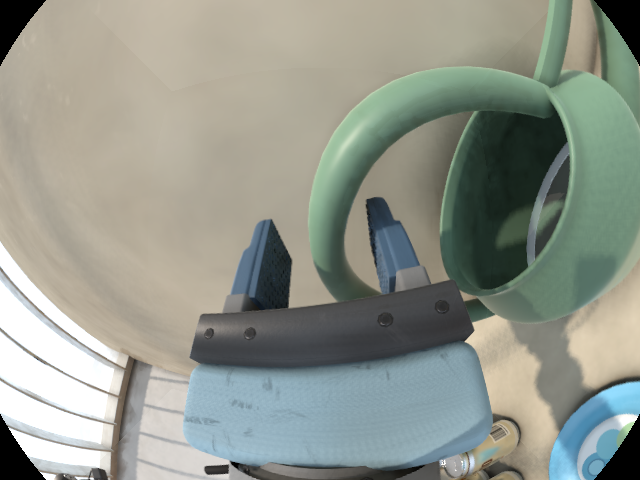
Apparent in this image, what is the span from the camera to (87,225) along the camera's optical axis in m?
0.189

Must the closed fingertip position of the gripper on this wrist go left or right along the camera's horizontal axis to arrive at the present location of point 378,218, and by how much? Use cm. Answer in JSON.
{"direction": "right", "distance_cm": 2.5}

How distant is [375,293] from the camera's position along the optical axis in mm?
158

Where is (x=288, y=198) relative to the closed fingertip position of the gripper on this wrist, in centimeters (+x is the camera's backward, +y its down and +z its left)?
(-5.1, -3.1, 3.0)

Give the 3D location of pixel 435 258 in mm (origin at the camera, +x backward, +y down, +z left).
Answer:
(-242, 23, -141)

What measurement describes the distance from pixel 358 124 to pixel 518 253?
25.8 cm

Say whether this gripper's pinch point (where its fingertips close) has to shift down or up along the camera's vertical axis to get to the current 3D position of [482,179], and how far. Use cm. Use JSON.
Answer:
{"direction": "up", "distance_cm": 5.0}

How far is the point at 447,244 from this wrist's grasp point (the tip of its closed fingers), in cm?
9.4

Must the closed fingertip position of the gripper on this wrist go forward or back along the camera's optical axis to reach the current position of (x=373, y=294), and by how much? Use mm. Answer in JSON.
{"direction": "forward", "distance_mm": 23}

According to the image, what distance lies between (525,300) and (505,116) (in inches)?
5.00

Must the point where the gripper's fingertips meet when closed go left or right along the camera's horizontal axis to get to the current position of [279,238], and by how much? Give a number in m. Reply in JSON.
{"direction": "left", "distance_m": 0.027}

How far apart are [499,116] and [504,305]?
12.6 cm

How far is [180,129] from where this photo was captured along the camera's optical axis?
0.431ft

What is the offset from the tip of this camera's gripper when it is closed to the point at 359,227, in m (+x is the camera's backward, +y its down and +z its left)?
(-0.075, -0.008, -0.035)

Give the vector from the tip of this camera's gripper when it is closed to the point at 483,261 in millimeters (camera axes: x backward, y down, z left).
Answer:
(-48, 26, -163)

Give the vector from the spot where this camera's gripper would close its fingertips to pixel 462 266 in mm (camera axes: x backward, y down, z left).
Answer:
(-17, 25, -110)

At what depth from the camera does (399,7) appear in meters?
0.075

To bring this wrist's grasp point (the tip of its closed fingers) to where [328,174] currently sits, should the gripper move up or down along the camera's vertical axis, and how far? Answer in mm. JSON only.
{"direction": "up", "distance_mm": 19}

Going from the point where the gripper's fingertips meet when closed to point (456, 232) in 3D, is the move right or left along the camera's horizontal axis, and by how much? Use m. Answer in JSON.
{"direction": "right", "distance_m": 0.105}

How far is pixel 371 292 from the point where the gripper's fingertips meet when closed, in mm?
59
